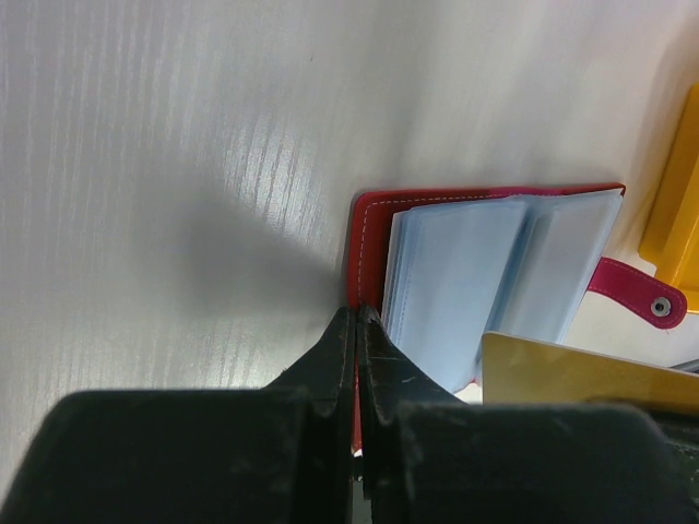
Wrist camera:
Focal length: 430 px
camera range to the spot at pixel (45, 376): 107 millimeters
Euclidean the spot at pixel (45, 376)–the spot at pixel (672, 436): 150 millimeters
the spot at pixel (28, 249) observed depth: 92 millimeters
distant one of the spot at pixel (71, 298), the spot at pixel (21, 30): The spot at pixel (71, 298)
